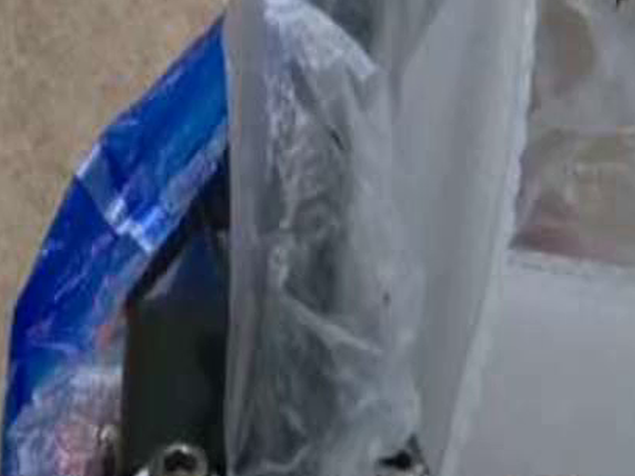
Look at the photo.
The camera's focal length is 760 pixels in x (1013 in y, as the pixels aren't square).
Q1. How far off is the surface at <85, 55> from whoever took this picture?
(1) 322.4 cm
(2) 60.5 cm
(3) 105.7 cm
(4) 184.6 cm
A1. 2

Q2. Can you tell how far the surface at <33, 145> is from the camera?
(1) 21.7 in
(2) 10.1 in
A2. 1

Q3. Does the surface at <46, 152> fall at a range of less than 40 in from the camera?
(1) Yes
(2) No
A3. 1

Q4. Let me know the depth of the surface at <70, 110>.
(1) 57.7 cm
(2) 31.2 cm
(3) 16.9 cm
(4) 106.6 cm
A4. 1

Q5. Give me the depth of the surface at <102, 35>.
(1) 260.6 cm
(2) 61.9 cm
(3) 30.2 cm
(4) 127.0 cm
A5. 2

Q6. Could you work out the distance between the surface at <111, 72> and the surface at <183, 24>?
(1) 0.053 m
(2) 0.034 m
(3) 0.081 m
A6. 3

